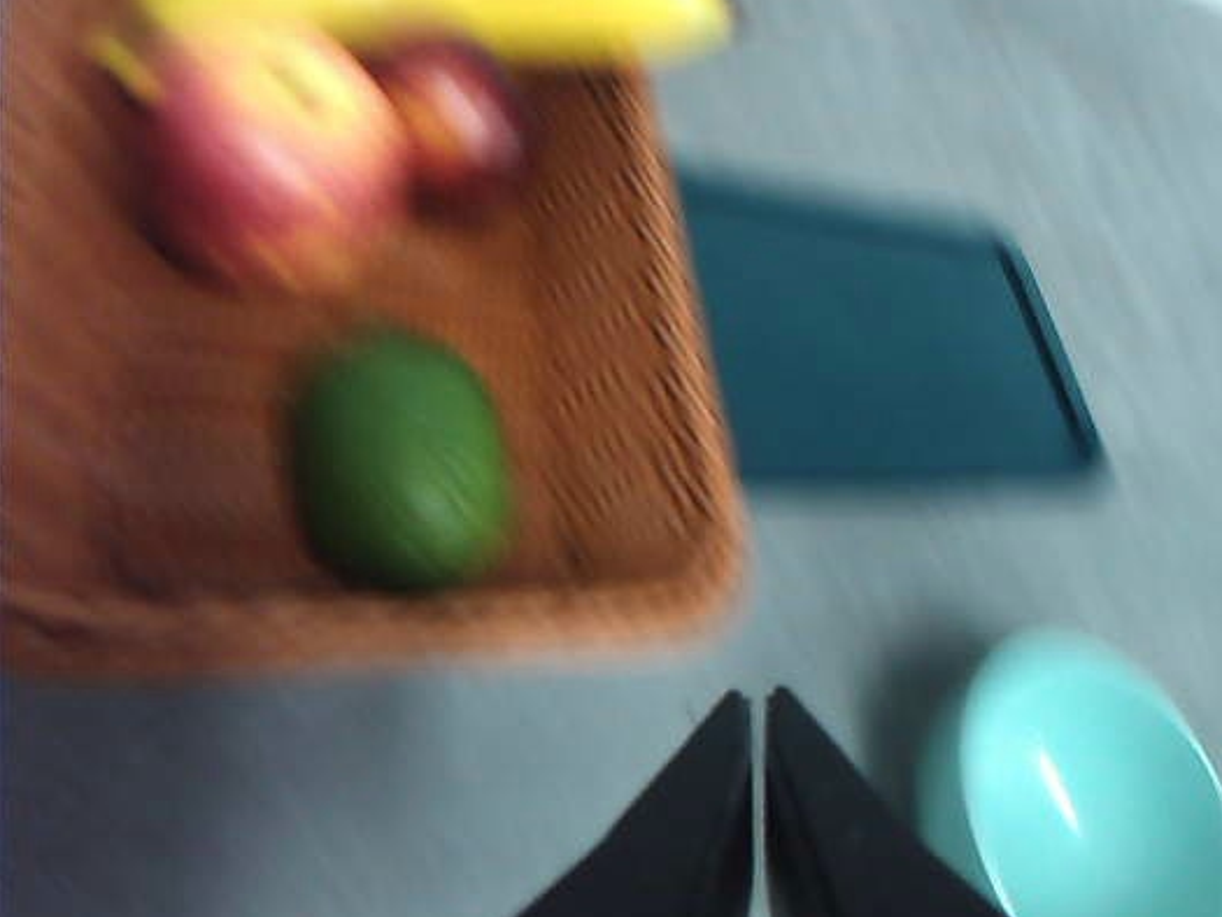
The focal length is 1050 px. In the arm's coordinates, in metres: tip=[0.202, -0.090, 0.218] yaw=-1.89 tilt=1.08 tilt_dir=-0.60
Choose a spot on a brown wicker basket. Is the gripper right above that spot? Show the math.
Brown wicker basket: pixel (154, 557)
Where the gripper would land: below the image
Gap right in the image ~ -0.086 m
Gap up in the image ~ 0.102 m
Image right, in the arm's axes = (cos(yaw), sin(yaw)) = (cos(-1.89), sin(-1.89)) = (-0.314, -0.949)
Image up, in the arm's axes = (-sin(yaw), cos(yaw)) = (0.949, -0.314)
Move = gap right * image right + gap up * image up = -0.086 * (-0.314, -0.949) + 0.102 * (0.949, -0.314) = (0.124, 0.050) m
Goal = tip + move = (0.202, -0.090) + (0.124, 0.050) = (0.326, -0.040) m
Length of the move = sqrt(0.124**2 + 0.050**2) = 0.134 m
Lined up (within 0.02 m)? 0.134 >= 0.02, so no
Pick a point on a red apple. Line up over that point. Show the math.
Red apple: pixel (273, 138)
Where the gripper would land: below the image
Gap right in the image ~ -0.090 m
Gap up in the image ~ 0.192 m
Image right, in the arm's axes = (cos(yaw), sin(yaw)) = (cos(-1.89), sin(-1.89)) = (-0.314, -0.949)
Image up, in the arm's axes = (-sin(yaw), cos(yaw)) = (0.949, -0.314)
Move = gap right * image right + gap up * image up = -0.090 * (-0.314, -0.949) + 0.192 * (0.949, -0.314) = (0.210, 0.025) m
Goal = tip + move = (0.202, -0.090) + (0.210, 0.025) = (0.412, -0.065) m
Length of the move = sqrt(0.210**2 + 0.025**2) = 0.211 m
Lined up to begin with (within 0.02 m)? 0.211 >= 0.02, so no
